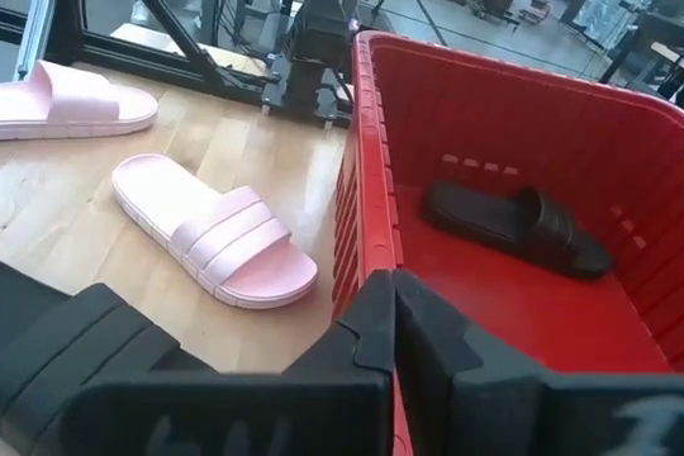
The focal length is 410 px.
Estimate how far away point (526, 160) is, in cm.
59.8
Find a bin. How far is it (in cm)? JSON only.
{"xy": [494, 126], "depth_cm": 56.1}
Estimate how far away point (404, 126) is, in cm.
55.8
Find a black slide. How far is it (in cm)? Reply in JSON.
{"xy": [522, 226], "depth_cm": 54.9}
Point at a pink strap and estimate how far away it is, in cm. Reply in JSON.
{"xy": [80, 93], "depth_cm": 48.6}
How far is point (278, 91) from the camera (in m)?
0.70
